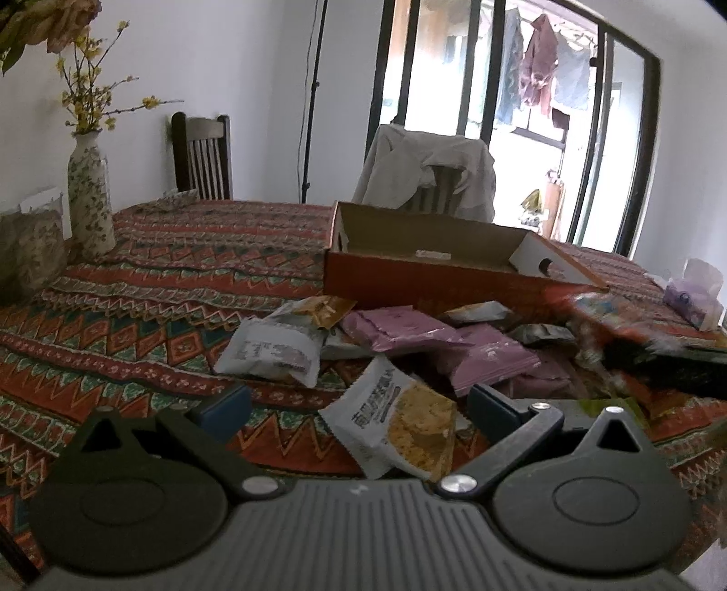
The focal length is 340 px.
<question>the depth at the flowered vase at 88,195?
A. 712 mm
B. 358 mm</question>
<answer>B</answer>
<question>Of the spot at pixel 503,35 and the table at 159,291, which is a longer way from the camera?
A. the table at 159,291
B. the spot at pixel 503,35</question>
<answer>B</answer>
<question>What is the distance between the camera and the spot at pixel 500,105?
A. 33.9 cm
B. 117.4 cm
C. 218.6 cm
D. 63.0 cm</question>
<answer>C</answer>
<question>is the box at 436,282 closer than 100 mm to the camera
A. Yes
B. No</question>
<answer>B</answer>
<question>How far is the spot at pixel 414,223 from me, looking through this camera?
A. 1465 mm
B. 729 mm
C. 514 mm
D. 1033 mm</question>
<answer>C</answer>
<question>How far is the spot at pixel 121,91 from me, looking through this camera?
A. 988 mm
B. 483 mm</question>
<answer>B</answer>
